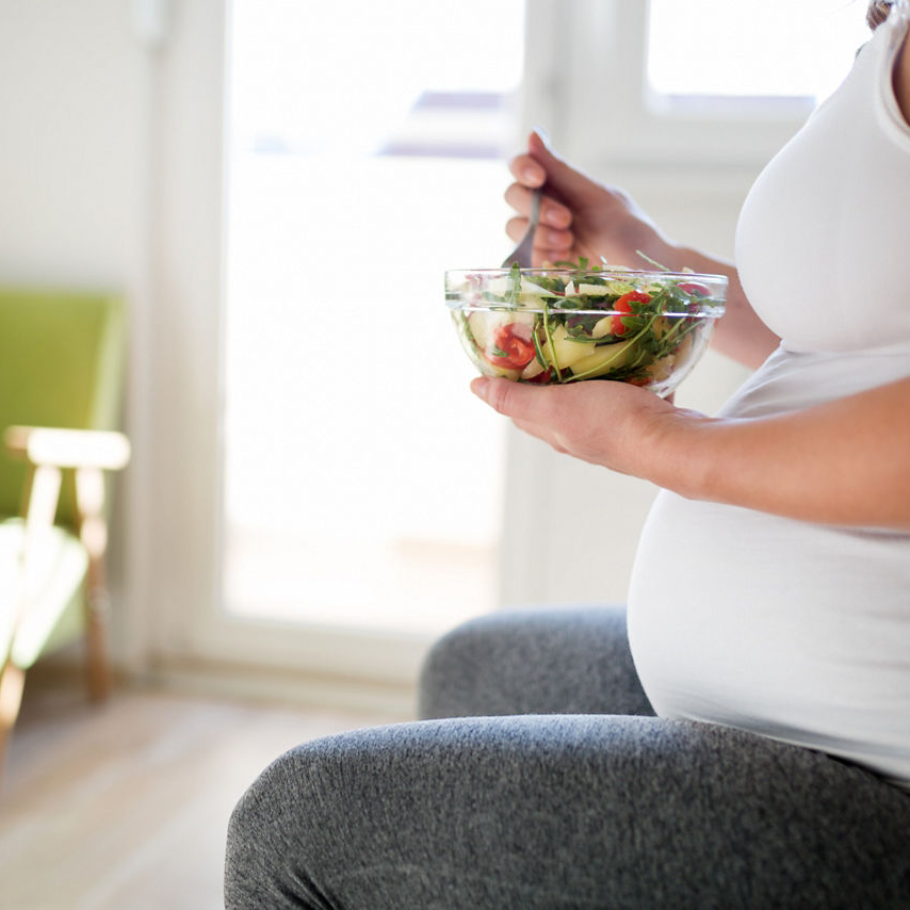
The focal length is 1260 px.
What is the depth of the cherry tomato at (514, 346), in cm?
81.9
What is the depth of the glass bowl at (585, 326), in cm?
80.5
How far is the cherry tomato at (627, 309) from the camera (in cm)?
78.6
